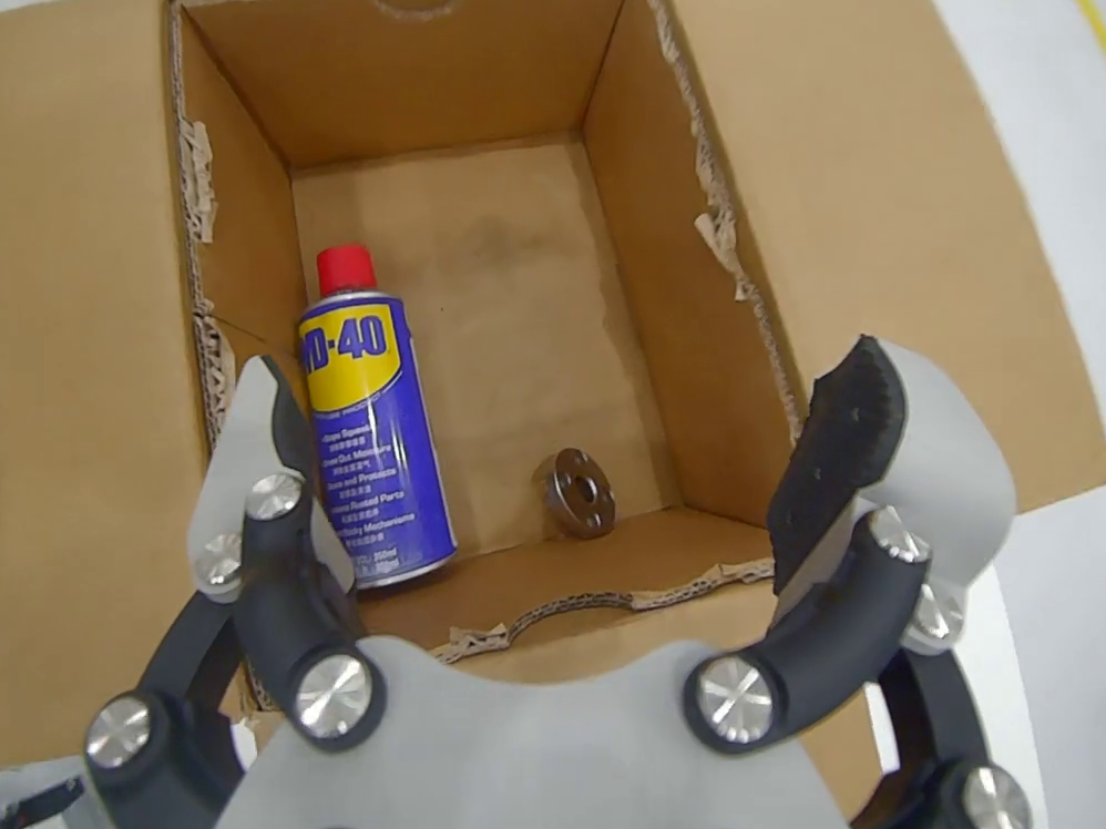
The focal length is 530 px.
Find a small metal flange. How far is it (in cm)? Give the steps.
Position in the image: (577, 493)
Opposite edges: (545, 504), (610, 484)
Size in the image = sqrt((610 - 545)^2 + (504 - 484)^2) = 68 px
Real size: about 4.3 cm
Distance from the camera = focal length * real size / size in the image = 530 * 4.3 / 68 = 33.5 cm
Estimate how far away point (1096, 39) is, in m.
1.388
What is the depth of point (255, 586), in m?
0.071
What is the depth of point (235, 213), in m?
0.250
